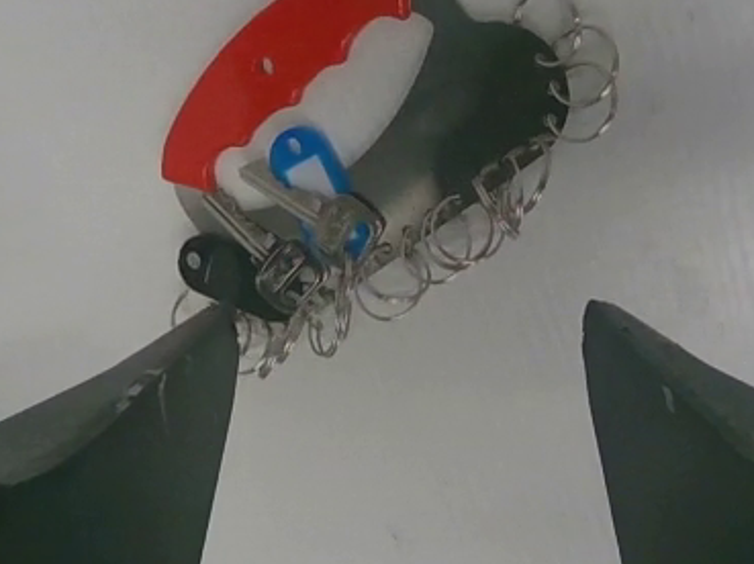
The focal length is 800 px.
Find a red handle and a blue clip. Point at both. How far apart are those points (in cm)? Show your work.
Red handle: pixel (303, 33), depth ≈ 25.1 cm
Blue clip: pixel (299, 144), depth ≈ 26.3 cm
Difference in the image plane ≈ 3.4 cm
Depth difference = 26.3 - 25.1 = 1.2 cm
Total distance = √(difference in the image plane² + depth difference²) = √(3.4² + 1.2²) = 3.6 cm
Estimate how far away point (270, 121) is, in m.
0.27
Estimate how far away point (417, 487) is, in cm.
29.0
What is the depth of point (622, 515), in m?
0.12
